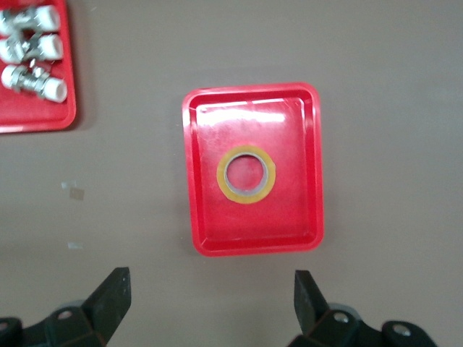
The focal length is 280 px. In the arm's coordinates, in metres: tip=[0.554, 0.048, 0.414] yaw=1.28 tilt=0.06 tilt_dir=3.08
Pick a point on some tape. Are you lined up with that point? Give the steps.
Tape: pixel (253, 195)
Spot straight below the gripper: (228, 192)
Gap right in the picture ≈ 0.049 m
Gap up in the picture ≈ -0.005 m
Picture right, in the arm's axes = (cos(yaw), sin(yaw)) = (cos(1.28), sin(1.28)) = (0.287, 0.958)
Picture up, in the arm's axes = (-sin(yaw), cos(yaw)) = (-0.958, 0.287)
Move = gap right × picture right + gap up × picture up = 0.049 × (0.287, 0.958) + (-0.005) × (-0.958, 0.287) = (0.019, 0.046) m
Goal = tip + move = (0.554, 0.048) + (0.019, 0.046) = (0.573, 0.094) m
Length of the move = √(0.019² + 0.046²) = 0.050 m
Lined up (within 0.02 m)? 0.050 ≥ 0.02, so no
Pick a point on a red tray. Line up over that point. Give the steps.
Red tray: pixel (269, 122)
Spot straight below the gripper: (228, 192)
Gap right in the picture ≈ 0.083 m
Gap up in the picture ≈ 0.140 m
Picture right, in the arm's axes = (cos(yaw), sin(yaw)) = (cos(1.28), sin(1.28)) = (0.287, 0.958)
Picture up, in the arm's axes = (-sin(yaw), cos(yaw)) = (-0.958, 0.287)
Move = gap right × picture right + gap up × picture up = 0.083 × (0.287, 0.958) + 0.140 × (-0.958, 0.287) = (-0.110, 0.120) m
Goal = tip + move = (0.554, 0.048) + (-0.110, 0.120) = (0.444, 0.168) m
Length of the move = √((-0.110)² + 0.120²) = 0.163 m
Lined up before the move (within 0.02 m)? 0.163 ≥ 0.02, so no
